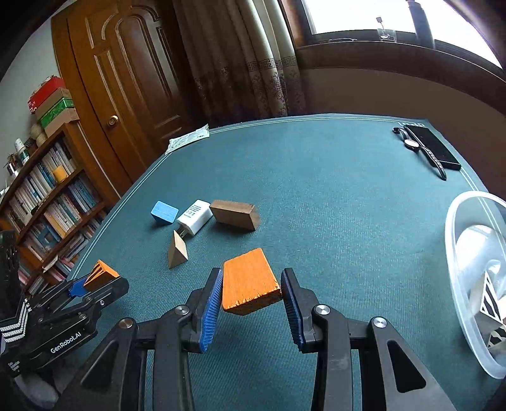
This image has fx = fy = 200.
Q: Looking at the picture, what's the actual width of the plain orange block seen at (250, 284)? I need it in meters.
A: ~0.032 meters
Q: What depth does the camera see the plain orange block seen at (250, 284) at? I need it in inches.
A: ~4.2 inches
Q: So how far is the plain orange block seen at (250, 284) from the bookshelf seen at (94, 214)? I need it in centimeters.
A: ~117.3 centimeters
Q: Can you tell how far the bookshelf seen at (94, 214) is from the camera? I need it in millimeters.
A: ~838 millimeters
